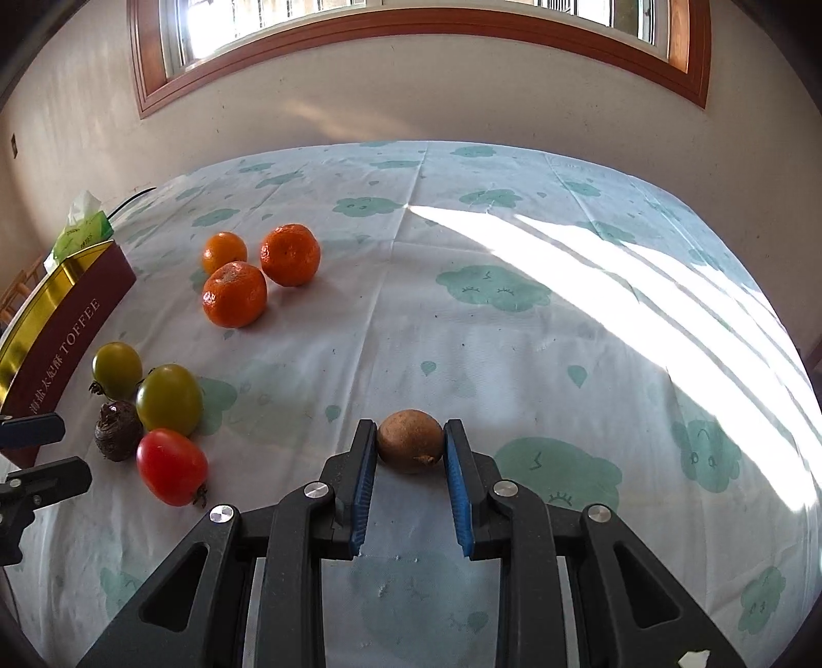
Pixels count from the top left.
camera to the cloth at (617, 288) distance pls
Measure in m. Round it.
0.19m
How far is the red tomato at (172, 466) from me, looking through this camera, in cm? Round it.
9cm
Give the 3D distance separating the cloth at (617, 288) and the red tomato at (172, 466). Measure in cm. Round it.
28cm
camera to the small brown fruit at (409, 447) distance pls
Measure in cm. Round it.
10cm
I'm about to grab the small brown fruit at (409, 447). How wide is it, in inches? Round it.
1in
